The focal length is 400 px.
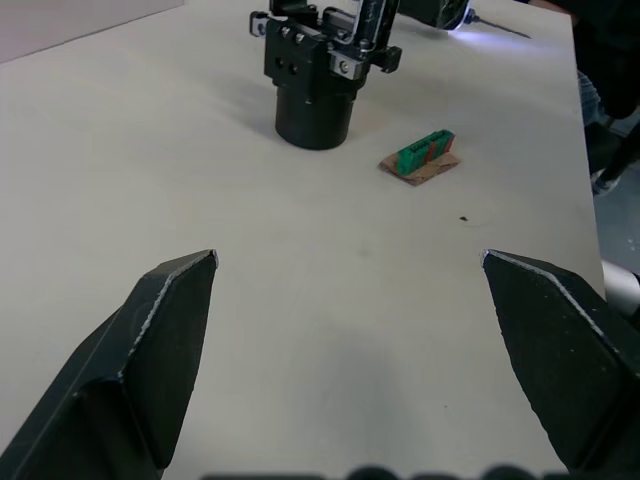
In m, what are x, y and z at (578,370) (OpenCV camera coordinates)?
(0.045, 0.023, 0.067)

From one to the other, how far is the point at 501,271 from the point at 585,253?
14.9cm

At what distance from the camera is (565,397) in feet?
0.230

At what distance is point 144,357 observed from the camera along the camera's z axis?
6.2 cm

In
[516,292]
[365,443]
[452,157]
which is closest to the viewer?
[516,292]

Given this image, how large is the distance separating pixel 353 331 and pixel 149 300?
10.1cm

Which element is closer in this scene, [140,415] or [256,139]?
[140,415]

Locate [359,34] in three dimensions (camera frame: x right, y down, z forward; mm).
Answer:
(20, -103, 196)

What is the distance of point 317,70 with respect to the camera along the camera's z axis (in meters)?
0.204

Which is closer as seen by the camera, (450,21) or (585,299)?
(585,299)

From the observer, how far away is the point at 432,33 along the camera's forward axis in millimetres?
442

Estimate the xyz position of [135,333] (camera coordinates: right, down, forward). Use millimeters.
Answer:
(-30, 15, 63)

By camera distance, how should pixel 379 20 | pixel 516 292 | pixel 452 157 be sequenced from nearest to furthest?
pixel 516 292 < pixel 379 20 < pixel 452 157

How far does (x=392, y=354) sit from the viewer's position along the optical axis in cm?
15.0

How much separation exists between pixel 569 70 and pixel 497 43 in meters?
0.083

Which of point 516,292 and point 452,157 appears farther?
point 452,157

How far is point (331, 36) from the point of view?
0.675 feet

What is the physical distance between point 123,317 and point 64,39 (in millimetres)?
357

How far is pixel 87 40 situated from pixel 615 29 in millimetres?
979

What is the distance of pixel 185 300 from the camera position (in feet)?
0.259

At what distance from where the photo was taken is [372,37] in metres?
0.194

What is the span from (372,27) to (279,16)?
0.057 meters

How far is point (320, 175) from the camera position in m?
0.233
